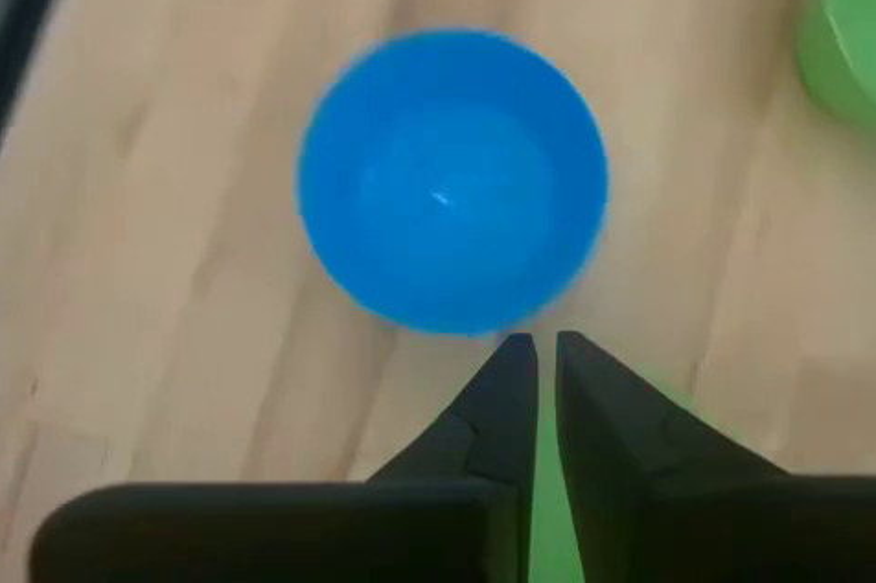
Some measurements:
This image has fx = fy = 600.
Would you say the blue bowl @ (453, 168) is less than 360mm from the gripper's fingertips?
yes
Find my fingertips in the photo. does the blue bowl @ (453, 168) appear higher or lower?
higher
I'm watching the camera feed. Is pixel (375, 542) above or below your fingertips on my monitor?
below
